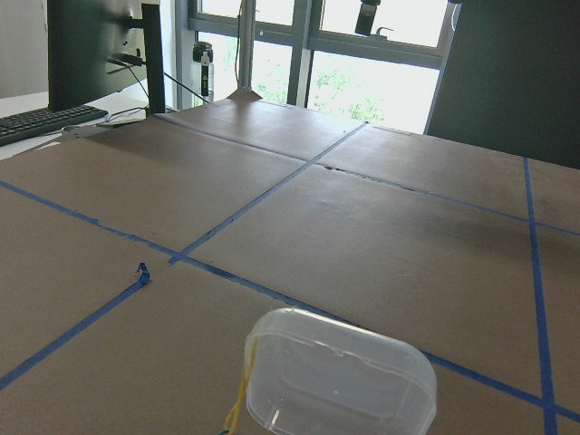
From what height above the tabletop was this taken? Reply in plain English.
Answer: It's 286 mm up.
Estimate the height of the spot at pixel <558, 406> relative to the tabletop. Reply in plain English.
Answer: It's 0 mm up.
